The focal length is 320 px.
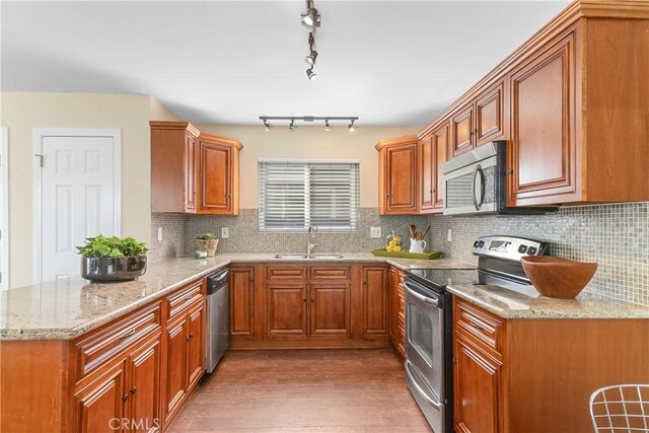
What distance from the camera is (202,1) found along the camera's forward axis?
169 cm

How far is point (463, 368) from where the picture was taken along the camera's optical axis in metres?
1.69

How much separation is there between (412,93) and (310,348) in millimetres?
2596

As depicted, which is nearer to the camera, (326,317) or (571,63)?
(571,63)

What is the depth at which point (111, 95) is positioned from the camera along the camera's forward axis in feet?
9.45

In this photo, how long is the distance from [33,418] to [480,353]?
1772 mm

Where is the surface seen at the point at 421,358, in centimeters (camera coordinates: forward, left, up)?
(210, -64, -94)

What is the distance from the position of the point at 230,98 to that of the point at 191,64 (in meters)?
0.63

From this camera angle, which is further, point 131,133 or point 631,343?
point 131,133

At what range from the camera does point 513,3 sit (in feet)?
5.55

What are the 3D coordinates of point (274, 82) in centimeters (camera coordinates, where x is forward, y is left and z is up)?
(261, 41, 110)

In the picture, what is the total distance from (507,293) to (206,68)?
250 cm

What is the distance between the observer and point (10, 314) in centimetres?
119

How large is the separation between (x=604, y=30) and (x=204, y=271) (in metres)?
2.63

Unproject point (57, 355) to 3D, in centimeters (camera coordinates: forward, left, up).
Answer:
(106, 89, -46)

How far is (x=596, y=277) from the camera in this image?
5.32ft

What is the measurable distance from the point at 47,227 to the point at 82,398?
2.43 metres

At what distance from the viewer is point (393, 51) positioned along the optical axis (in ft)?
7.06

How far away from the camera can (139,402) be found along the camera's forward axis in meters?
1.52

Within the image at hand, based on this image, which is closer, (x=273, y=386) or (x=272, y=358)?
(x=273, y=386)

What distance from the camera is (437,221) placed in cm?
362

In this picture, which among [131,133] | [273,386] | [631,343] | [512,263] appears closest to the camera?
[631,343]

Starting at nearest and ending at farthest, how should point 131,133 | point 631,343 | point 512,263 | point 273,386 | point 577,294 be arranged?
point 631,343 < point 577,294 < point 512,263 < point 273,386 < point 131,133
